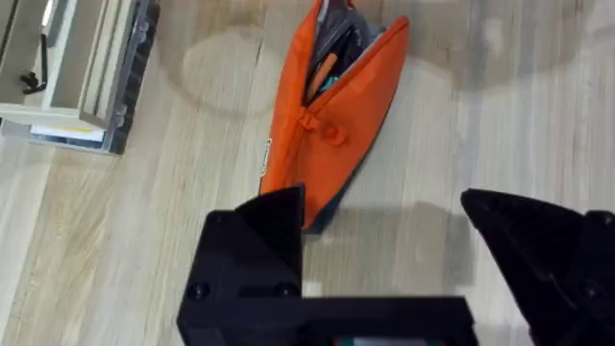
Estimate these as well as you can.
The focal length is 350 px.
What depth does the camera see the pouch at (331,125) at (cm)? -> 31.1 cm
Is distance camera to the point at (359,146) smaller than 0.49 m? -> yep
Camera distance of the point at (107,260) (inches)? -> 15.5 in
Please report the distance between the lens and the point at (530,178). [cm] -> 34.9 cm
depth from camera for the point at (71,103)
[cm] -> 36.4 cm
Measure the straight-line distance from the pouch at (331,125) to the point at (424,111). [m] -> 0.125 m
